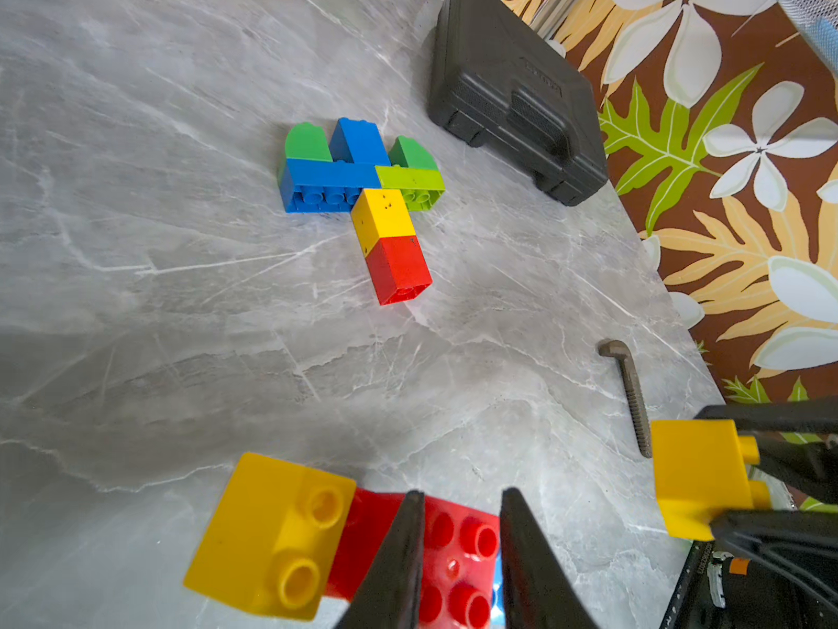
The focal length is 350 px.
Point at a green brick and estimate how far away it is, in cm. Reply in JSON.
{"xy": [420, 184], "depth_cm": 29.4}
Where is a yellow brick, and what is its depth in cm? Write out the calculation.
Location: (263, 560)
Opposite edges: (212, 517), (333, 557)
Size in pixels = sqrt((333 - 212)**2 + (557 - 517)**2) = 127 px
True size ~ 3.5 cm
Depth = focal length * true size / size in pixels = 350 * 3.5 / 127 = 9.6 cm
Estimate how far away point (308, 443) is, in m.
0.213
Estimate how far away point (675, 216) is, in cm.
59.2
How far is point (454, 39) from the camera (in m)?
0.353
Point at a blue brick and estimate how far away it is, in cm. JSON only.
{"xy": [357, 142], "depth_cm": 27.1}
